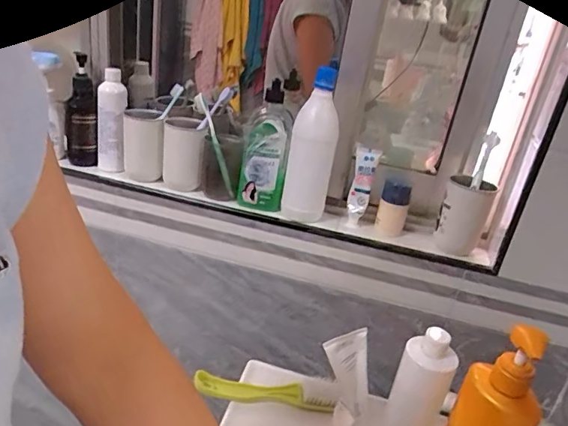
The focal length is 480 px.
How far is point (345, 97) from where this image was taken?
2.630 ft

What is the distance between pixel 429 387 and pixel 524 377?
14.4 cm

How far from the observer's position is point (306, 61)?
4.642ft

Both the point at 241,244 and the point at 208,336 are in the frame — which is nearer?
the point at 241,244

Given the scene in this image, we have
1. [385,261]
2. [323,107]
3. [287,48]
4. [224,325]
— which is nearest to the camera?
[323,107]

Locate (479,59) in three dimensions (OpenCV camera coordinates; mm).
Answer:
(335, -263, 824)

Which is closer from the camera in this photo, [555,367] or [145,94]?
[555,367]

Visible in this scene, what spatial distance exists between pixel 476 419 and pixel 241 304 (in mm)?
490

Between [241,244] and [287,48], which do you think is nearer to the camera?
[241,244]

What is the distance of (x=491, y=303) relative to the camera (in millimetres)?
815

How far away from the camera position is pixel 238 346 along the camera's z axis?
955 millimetres

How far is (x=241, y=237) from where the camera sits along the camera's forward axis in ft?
2.823

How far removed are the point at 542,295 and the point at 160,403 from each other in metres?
0.687

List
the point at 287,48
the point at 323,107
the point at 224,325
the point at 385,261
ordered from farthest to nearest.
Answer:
the point at 287,48 → the point at 224,325 → the point at 385,261 → the point at 323,107

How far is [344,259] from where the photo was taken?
33.38 inches

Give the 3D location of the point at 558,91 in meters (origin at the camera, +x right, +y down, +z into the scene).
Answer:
(0.380, -0.169, 0.666)

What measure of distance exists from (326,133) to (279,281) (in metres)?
0.284

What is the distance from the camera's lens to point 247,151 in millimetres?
816

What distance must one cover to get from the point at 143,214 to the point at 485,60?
65.5 centimetres

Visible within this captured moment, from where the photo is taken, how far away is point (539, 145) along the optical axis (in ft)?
2.316

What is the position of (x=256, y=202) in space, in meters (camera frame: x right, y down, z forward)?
(-0.048, -0.019, 0.840)

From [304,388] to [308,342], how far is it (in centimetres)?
21.8

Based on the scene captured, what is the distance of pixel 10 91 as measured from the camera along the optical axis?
253mm
